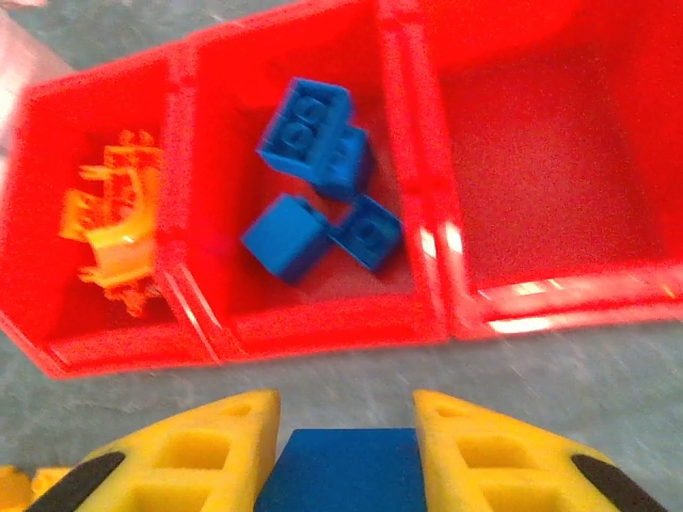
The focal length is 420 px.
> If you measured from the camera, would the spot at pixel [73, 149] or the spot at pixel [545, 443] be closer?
The spot at pixel [545, 443] is in front.
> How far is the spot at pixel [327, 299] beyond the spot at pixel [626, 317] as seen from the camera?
7.0 centimetres, approximately.
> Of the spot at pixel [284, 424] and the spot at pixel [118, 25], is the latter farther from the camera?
Yes.
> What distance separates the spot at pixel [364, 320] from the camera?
That's 19.8 centimetres.
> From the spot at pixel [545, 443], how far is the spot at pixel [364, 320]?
My estimate is 13.3 centimetres.
